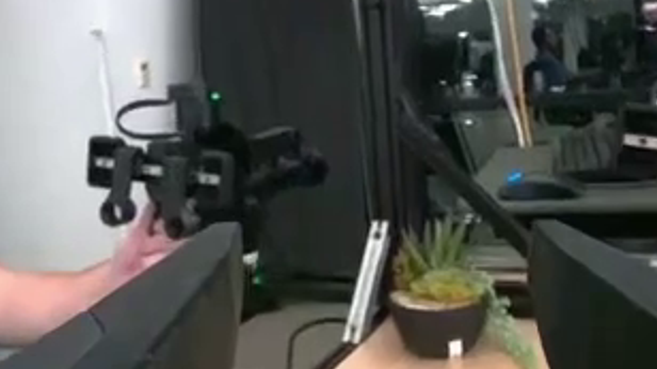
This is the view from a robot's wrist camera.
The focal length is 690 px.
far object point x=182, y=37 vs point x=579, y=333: point x=182, y=37
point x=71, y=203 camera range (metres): 3.3
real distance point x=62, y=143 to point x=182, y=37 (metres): 0.8
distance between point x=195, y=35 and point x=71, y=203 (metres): 1.0
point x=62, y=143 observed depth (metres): 3.3
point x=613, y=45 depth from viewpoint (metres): 3.5
